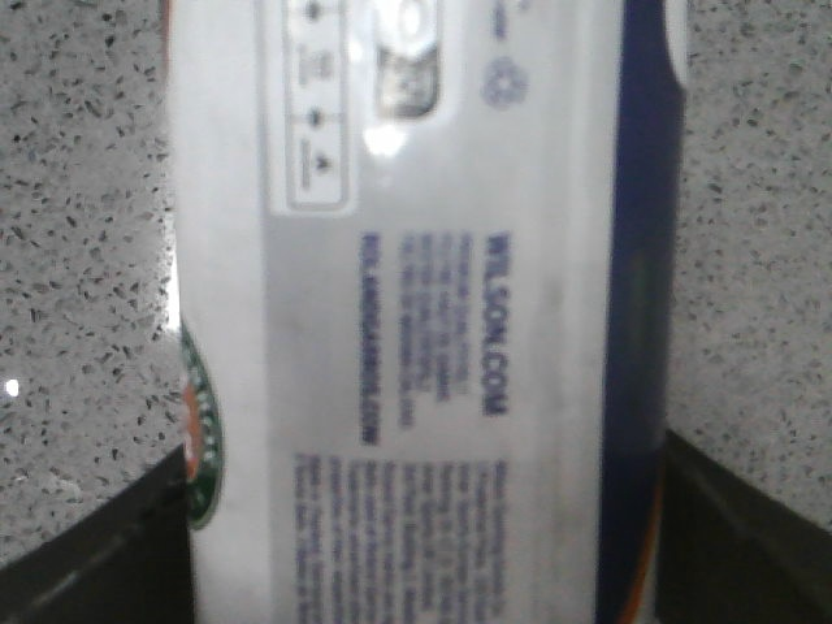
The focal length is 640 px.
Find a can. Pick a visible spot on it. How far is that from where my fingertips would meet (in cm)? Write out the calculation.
Where the fingertips would meet: at (428, 472), depth ≈ 11.7 cm
Can: at (425, 187), depth ≈ 6.5 cm
Forward = object depth - fingertip depth = 6.5 - 11.7 = -5.2 cm
Right of the fingertips ≈ -0.2 cm
Down from the fingertips ≈ -4.3 cm
Straight-line distance = √(forward² + right² + down²) = √((-5.2)² + (-0.2)² + (-4.3)²) = 6.8 cm
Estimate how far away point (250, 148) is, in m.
0.065
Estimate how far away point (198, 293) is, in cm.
7.0
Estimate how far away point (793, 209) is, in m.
0.174
